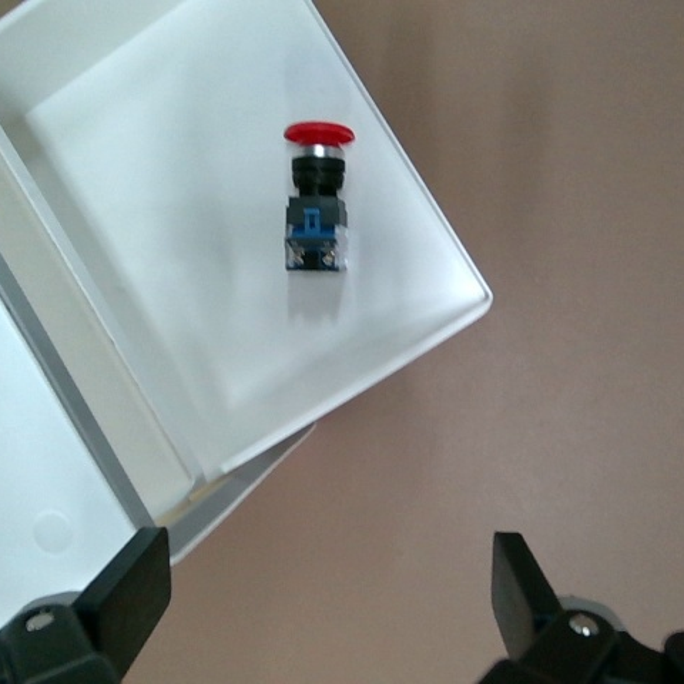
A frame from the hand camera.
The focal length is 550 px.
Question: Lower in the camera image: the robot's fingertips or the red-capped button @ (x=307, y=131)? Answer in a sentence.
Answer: The robot's fingertips are lower in the camera image.

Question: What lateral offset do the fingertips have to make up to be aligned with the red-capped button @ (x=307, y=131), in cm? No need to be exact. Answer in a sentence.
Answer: The off-center distance of the red-capped button @ (x=307, y=131) from the gripper centerline is 2 centimeters left.

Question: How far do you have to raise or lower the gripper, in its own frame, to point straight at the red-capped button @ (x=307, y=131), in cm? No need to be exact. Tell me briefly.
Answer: Go 16 centimeters up.

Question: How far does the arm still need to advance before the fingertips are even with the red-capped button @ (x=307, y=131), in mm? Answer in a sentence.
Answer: The forward offset of the red-capped button @ (x=307, y=131) from the gripper's fingertips along the approach axis is 146 millimeters.

